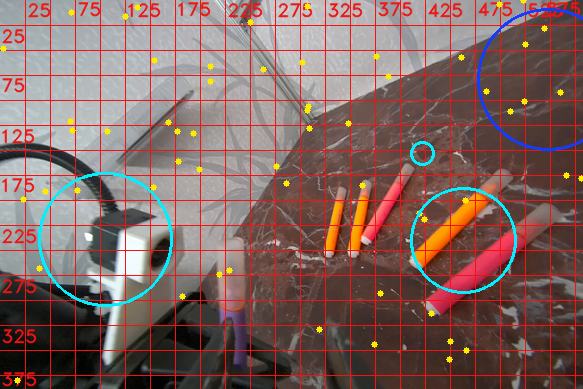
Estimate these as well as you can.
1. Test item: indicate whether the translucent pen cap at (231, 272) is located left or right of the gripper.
Left
